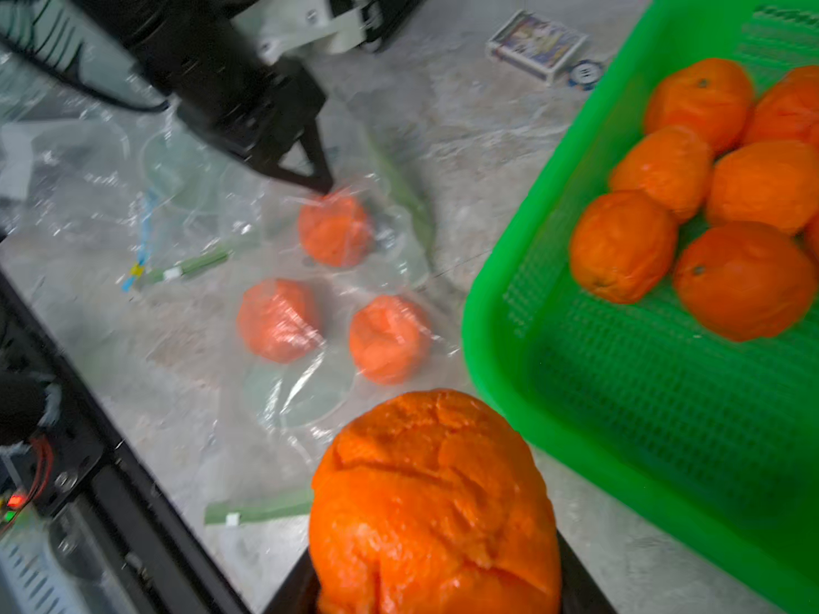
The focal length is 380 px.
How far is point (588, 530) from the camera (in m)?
0.26
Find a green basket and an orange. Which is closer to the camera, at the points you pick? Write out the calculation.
Green basket: at (779, 448), depth ~ 25.6 cm
Orange: at (434, 543), depth ~ 6.3 cm
Comparison: 6.3 < 25.6
Answer: orange
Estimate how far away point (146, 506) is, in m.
0.32
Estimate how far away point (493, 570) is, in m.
0.06
